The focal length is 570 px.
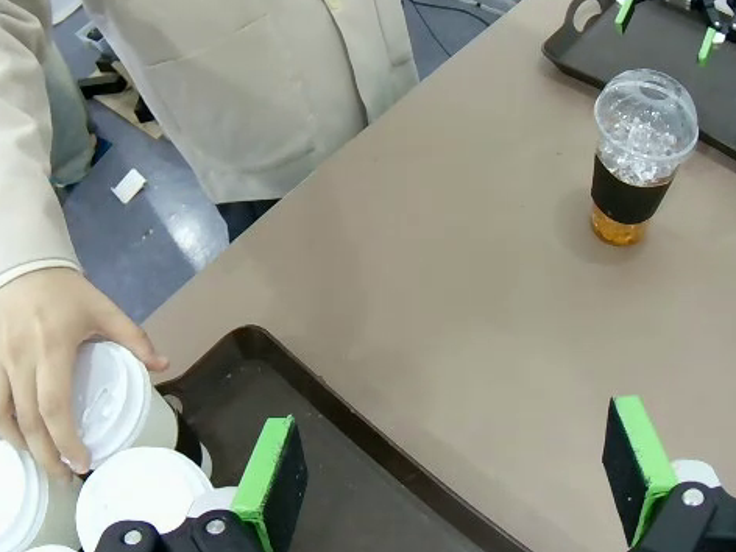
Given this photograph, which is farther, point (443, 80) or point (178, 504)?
point (443, 80)

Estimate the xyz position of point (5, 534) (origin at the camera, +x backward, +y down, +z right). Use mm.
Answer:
(-286, 170, -233)

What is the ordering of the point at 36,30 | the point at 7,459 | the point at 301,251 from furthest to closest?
the point at 301,251 > the point at 36,30 > the point at 7,459

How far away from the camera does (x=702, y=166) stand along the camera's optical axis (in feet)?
1.81

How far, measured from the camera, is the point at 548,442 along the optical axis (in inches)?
17.29

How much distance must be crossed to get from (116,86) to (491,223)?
2.16m

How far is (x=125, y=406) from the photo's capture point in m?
0.32

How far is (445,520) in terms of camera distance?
41.7 centimetres

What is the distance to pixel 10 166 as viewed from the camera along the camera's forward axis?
0.35 meters

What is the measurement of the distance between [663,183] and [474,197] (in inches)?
8.08

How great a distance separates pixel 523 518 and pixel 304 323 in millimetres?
264

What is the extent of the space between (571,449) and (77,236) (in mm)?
1885

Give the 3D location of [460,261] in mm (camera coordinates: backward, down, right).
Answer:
(-543, -14, 90)

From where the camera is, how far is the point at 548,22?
0.72 meters

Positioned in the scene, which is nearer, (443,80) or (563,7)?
(443,80)

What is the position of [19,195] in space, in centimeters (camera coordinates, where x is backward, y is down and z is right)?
(-35.1, -5.5, -25.1)

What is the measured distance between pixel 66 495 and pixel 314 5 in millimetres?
520

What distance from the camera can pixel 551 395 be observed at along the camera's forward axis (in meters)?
0.46

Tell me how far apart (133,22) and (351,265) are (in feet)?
1.11

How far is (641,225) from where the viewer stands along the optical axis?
492 millimetres

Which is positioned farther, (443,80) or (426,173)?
(443,80)

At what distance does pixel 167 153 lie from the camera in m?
1.99

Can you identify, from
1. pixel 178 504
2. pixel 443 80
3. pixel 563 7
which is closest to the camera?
pixel 178 504
